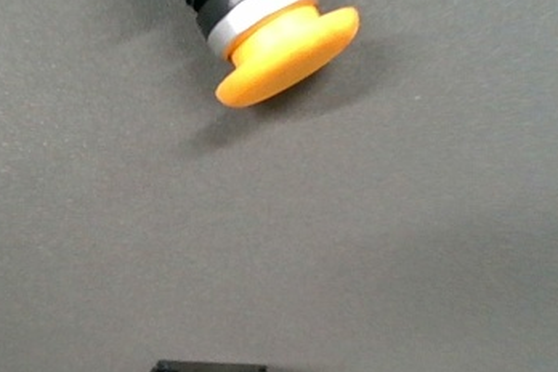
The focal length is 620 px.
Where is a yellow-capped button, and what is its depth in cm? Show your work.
Pixel: (286, 48)
Edges: (218, 86), (356, 10)
Apparent size = √((356 - 218)² + (86 - 10)²) = 158 px
True size ≈ 3.6 cm
Depth = focal length · true size / apparent size = 620 · 3.6 / 158 = 14.1 cm
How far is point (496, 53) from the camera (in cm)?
16.4
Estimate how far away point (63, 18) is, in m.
0.17
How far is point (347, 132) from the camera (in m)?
0.17
